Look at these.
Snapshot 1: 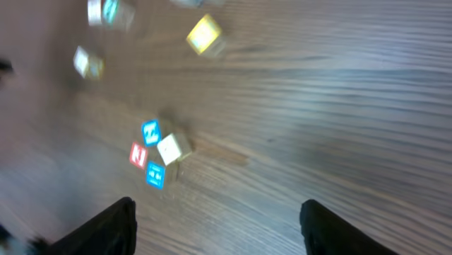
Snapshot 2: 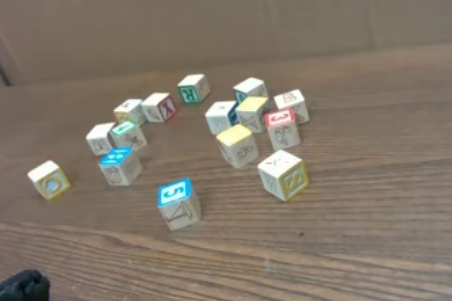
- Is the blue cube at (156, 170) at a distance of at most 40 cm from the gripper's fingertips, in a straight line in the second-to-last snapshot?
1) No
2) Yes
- 2) Yes
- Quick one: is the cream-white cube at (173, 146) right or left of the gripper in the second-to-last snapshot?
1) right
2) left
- 2) left
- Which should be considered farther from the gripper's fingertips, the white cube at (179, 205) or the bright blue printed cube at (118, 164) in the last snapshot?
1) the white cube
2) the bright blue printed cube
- 2) the bright blue printed cube
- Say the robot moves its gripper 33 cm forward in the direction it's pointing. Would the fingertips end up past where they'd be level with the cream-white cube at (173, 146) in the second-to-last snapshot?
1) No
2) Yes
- 2) Yes
